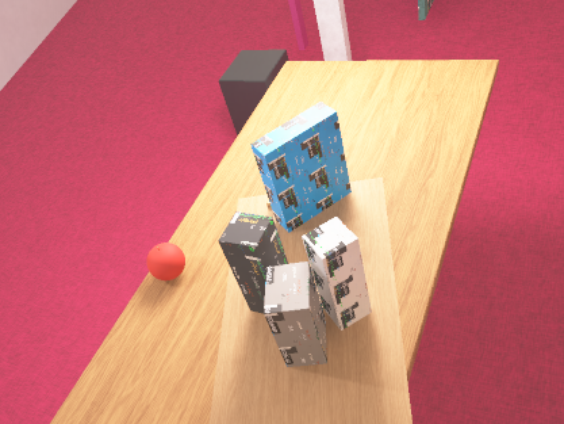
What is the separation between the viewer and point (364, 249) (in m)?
1.120

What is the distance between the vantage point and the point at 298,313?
847 millimetres

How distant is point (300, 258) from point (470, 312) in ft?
2.994

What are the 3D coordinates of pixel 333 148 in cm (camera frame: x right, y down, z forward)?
(10.5, -12.9, 114.5)

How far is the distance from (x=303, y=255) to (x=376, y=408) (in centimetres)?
37.1

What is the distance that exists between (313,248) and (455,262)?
4.045ft

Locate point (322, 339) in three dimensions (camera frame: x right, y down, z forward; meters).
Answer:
(0.071, 0.221, 0.938)

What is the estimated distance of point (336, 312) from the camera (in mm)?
955

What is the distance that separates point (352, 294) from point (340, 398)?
177mm

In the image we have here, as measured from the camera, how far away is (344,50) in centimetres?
244.0

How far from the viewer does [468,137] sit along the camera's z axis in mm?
1288

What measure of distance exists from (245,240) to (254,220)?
1.86 inches

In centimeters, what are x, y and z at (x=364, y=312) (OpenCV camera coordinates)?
(15.1, 18.4, 99.7)

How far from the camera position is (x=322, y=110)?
3.652 feet

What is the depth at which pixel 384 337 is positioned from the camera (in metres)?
0.965

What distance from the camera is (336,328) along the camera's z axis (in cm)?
100.1

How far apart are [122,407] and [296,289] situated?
415 millimetres

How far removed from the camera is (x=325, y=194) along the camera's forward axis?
1203 mm
